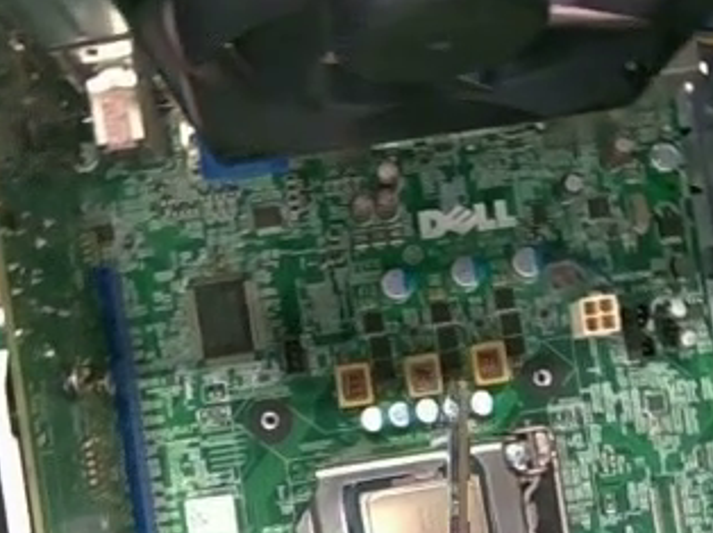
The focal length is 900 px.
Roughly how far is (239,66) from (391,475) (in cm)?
11.4

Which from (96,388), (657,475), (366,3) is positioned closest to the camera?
(366,3)

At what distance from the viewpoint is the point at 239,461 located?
0.792 ft

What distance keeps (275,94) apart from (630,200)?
0.379 ft

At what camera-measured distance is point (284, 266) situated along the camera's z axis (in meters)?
0.250

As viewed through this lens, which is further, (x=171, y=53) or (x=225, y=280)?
(x=225, y=280)

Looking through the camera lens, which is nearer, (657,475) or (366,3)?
(366,3)

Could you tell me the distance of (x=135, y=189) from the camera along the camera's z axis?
0.253 m

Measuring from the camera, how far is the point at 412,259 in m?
0.250

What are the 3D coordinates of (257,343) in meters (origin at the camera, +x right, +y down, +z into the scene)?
(-0.027, 0.021, 0.246)

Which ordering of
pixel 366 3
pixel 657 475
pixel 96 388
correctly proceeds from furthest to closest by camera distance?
pixel 657 475, pixel 96 388, pixel 366 3

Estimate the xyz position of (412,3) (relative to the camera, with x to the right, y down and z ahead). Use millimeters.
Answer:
(9, -39, 142)

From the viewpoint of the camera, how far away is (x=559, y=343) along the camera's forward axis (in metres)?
0.245

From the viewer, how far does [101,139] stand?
0.756 feet

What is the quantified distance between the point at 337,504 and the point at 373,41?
0.129 meters

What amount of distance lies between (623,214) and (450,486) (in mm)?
90

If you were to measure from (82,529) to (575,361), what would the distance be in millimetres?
134

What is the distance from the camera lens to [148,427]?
24.3cm

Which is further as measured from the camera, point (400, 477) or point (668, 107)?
point (668, 107)

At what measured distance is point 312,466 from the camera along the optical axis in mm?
240

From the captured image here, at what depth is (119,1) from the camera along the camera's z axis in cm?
12.1

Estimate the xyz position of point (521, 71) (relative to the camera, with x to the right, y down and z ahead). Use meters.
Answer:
(0.035, -0.041, 0.195)

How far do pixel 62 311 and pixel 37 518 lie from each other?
0.052 meters
